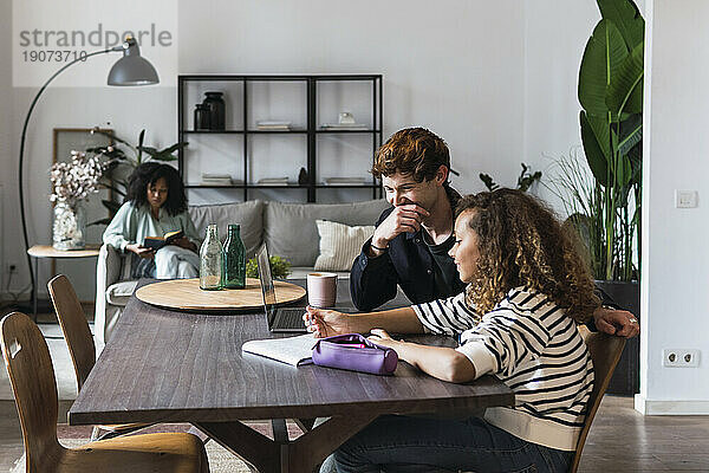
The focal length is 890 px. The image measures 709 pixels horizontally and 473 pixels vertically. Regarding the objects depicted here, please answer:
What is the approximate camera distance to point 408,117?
269 inches

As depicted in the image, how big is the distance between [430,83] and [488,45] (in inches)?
21.0

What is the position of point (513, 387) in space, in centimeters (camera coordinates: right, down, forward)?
(33, 31, 185)

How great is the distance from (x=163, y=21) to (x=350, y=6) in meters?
1.42

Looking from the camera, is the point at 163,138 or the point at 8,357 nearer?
the point at 8,357

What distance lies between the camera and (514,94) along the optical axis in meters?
6.87

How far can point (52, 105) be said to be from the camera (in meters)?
6.71

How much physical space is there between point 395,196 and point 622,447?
5.83 ft

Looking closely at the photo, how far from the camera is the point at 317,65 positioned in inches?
267

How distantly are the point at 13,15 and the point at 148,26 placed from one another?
3.27 ft

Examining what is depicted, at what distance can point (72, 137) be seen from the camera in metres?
6.71

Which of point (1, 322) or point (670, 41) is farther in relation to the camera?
point (670, 41)

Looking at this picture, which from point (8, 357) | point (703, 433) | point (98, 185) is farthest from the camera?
point (98, 185)

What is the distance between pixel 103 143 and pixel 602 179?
12.6 feet

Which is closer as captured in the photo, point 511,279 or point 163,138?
point 511,279

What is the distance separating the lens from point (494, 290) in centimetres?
190

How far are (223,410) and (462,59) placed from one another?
5660 millimetres

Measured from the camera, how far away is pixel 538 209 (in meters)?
1.97

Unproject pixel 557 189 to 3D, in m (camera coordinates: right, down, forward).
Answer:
(1.37, -0.31, 5.98)

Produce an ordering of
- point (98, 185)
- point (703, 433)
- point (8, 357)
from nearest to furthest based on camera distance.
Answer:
point (8, 357) < point (703, 433) < point (98, 185)

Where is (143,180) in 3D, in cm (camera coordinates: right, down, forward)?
(-126, -33, 529)

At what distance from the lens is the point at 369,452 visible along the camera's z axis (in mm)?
1850

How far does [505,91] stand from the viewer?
6.86 m
